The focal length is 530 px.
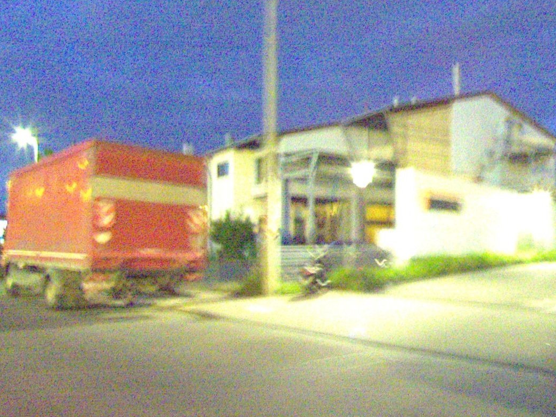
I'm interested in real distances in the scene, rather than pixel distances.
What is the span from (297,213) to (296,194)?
3.09 metres

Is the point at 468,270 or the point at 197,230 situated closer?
the point at 197,230

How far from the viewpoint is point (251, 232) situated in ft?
124

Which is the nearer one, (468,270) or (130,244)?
(130,244)

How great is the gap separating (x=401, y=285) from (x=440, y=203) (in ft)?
16.2

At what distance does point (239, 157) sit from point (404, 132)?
40.8ft

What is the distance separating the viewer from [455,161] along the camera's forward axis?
124ft

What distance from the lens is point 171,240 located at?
12085mm

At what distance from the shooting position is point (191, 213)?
12258 millimetres

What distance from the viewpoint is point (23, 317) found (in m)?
11.9

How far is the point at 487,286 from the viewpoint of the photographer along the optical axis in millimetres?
14654

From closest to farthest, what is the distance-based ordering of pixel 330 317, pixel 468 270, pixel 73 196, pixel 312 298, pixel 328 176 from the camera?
pixel 330 317
pixel 73 196
pixel 312 298
pixel 468 270
pixel 328 176

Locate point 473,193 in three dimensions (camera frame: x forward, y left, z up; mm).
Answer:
(22120, -8440, 650)

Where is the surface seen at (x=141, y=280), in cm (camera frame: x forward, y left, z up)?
(1181, 286, -152)

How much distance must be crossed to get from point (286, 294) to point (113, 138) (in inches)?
243

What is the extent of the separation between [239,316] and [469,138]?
1248 inches

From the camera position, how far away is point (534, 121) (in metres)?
42.3

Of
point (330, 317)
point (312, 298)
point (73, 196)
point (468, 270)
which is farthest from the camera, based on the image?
point (468, 270)

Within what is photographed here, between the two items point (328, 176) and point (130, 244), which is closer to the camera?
point (130, 244)

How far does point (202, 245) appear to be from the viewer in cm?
1250

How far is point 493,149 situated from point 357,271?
25983 mm

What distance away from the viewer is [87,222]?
1116 centimetres

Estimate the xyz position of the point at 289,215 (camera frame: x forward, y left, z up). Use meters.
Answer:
(37.15, -0.91, -0.48)
